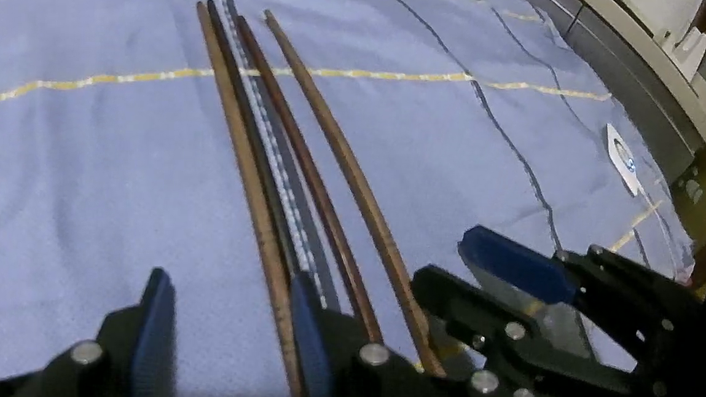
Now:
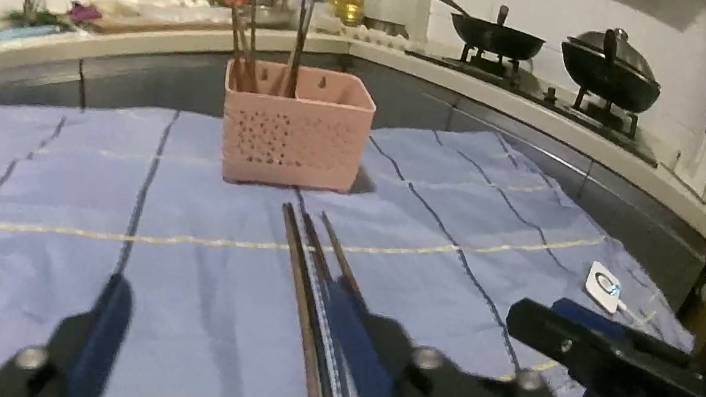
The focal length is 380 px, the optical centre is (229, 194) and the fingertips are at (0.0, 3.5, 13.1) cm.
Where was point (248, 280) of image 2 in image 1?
[144, 144]
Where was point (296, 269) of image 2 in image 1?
[231, 111]
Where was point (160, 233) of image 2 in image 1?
out of view
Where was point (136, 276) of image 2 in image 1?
out of view
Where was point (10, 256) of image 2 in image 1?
out of view
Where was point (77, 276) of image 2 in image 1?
out of view
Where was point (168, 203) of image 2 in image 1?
[13, 36]
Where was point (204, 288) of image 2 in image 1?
[61, 173]
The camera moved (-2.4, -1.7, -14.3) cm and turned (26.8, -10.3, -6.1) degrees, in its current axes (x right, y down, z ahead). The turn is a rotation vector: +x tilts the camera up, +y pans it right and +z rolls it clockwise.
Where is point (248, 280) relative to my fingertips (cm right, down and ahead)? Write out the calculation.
Match in image 1: (144, 144)
Lens distortion: small
Without the rotation = (144, 144) rotated by (-26.8, 10.3, 6.1) degrees = (209, 321)
Disparity in y = 321 - 280 = 41 px
Pixels from centre = 321 - 194 = 127 px
Depth = (focal length * move down - pixels from centre * move ahead) / disparity = (380 * (-1.7) - 127 * (-14.3)) / 41 = (-646 - (-1816.1)) / 41 = 1170.1 / 41 = 28.5 cm
Right of the camera ~ 1.5 cm
Down from the camera ~ 6.6 cm
Offset = (right, down, depth) - fingertips = (1.5, 6.6, 28.5) - (0.0, 3.5, 13.1) = (1.5, 3.1, 15.4) cm
Between the fingers? no
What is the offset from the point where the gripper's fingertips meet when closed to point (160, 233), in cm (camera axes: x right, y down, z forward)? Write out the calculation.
Match in image 1: out of view, so can't triangulate
Estimated depth ~ 32.7 cm
Right of the camera = (x - centre x) * depth / focal length = (160 - 229) * 32.7 / 380 = -5.9 cm
Down from the camera = (y - centre y) * depth / focal length = (233 - 194) * 32.7 / 380 = 3.4 cm
Offset = (right, down, depth) - fingertips = (-5.9, 3.4, 32.7) - (0.0, 3.5, 13.1) = (-5.9, -0.1, 19.6) cm
Between the fingers? no
